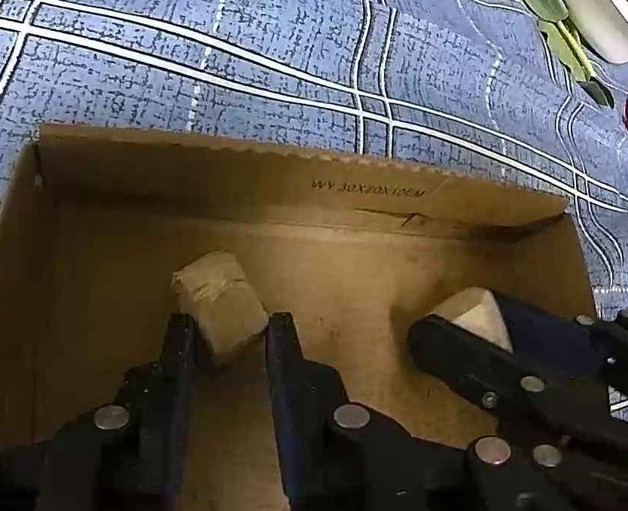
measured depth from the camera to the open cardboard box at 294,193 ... 14 centimeters.
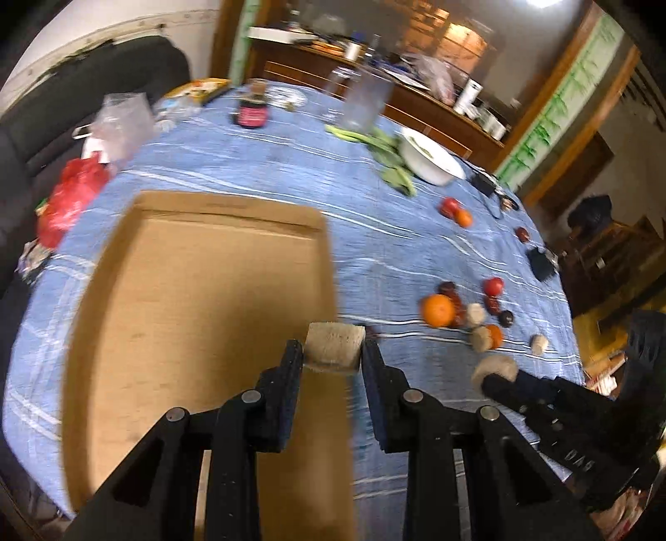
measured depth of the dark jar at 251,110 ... 34 centimeters.
